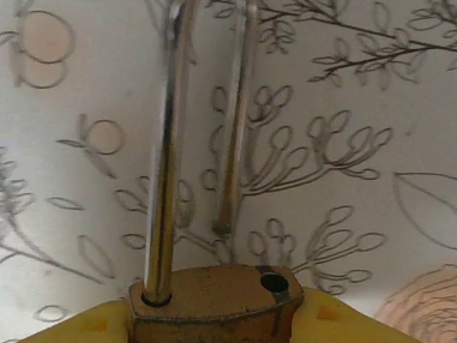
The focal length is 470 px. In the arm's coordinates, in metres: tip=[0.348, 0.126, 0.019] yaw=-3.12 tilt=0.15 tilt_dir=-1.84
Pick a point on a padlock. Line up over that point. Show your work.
Padlock: at (211, 342)
Spot straight below the gripper: (202, 323)
Offset right in the image: about 0.001 m
Offset up in the image: about 0.008 m, ignoring height (the point only appears below the landing spot because of the viewpoint)
Image right, in the arm's axes = (cos(yaw), sin(yaw)) = (cos(-3.12), sin(-3.12)) = (-1.000, -0.022)
Image up, in the arm's axes = (-sin(yaw), cos(yaw)) = (0.022, -1.000)
Move = offset right * image right + offset up * image up = 0.001 * (-1.000, -0.022) + 0.008 * (0.022, -1.000) = (-0.001, -0.008) m
Target = tip + move = (0.348, 0.126) + (-0.001, -0.008) = (0.347, 0.118) m
Distance to move = sqrt((-0.001)^2 + (-0.008)^2) = 0.008 m
Lined up already (within 0.02 m)? 0.008 < 0.02, so yes
